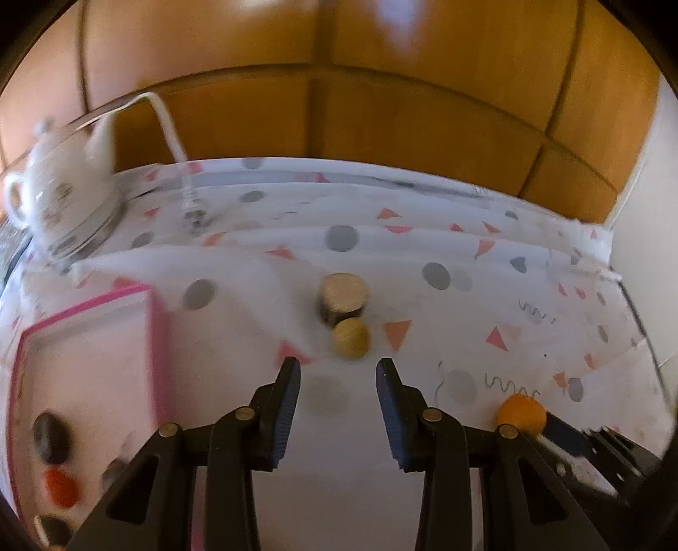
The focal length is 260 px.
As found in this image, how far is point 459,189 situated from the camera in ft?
1.137

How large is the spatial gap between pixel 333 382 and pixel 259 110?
1.099 ft

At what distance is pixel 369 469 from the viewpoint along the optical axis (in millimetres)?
124

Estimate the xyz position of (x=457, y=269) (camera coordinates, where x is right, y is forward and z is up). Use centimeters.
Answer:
(12.2, 24.2, 2.5)

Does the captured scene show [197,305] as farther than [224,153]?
No

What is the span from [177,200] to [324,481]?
1.100 feet

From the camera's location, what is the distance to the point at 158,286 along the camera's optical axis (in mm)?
185

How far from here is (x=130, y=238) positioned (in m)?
0.225

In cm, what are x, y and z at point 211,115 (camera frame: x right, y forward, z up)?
(-17.0, 26.2, 24.4)

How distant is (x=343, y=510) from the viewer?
0.350 ft

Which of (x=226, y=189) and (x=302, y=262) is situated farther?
(x=226, y=189)

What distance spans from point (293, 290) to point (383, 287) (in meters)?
0.075

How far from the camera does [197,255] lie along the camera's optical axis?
20.2 centimetres

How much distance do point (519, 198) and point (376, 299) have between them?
0.409 m

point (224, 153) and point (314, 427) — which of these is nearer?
point (314, 427)

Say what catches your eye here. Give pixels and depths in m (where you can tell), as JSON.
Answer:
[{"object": "pink-edged tray", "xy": [155, 335], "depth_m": 0.145}, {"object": "dark round fruit", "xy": [50, 432]}, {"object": "small yellowish fruit", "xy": [350, 338], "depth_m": 0.157}]

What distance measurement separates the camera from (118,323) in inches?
6.12

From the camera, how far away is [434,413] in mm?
75
